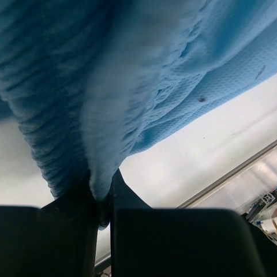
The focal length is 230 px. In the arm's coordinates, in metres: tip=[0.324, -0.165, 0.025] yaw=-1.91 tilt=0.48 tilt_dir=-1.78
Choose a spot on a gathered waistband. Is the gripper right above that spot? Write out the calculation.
Gathered waistband: at (74, 110)
Spot straight below the gripper: (95, 149)
Gap right in the picture: about -0.016 m
Gap up in the picture: about 0.061 m
Picture right, in the arm's axes = (cos(yaw), sin(yaw)) = (cos(-1.91), sin(-1.91)) = (-0.333, -0.943)
Picture up, in the arm's axes = (-sin(yaw), cos(yaw)) = (0.943, -0.333)
Move = gap right * picture right + gap up * picture up = -0.016 * (-0.333, -0.943) + 0.061 * (0.943, -0.333) = (0.063, -0.005) m
Target = tip + move = (0.324, -0.165) + (0.063, -0.005) = (0.387, -0.170) m
Distance to move = sqrt(0.063^2 + (-0.005)^2) = 0.063 m
Lined up (within 0.02 m)? 0.063 >= 0.02, so no
